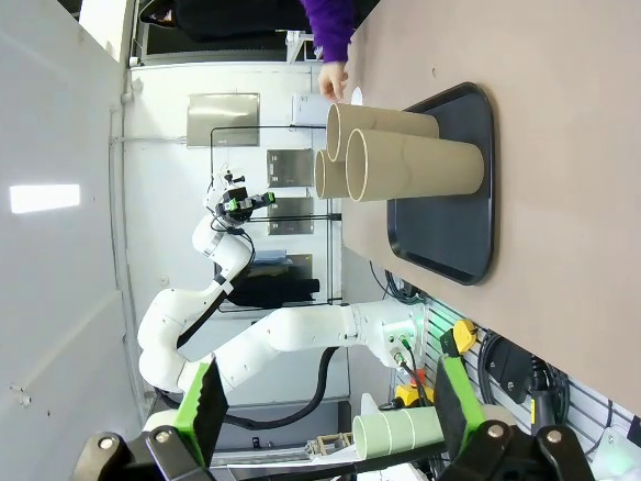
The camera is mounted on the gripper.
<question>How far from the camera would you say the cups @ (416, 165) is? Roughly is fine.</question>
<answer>0.44 metres</answer>
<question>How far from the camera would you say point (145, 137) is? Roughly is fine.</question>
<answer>4.00 metres</answer>
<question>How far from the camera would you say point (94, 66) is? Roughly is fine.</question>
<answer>3.07 metres</answer>
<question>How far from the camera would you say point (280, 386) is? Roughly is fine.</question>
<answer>4.35 metres</answer>
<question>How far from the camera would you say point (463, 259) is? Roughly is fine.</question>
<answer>0.52 metres</answer>
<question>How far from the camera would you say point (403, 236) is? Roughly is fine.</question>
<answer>0.72 metres</answer>
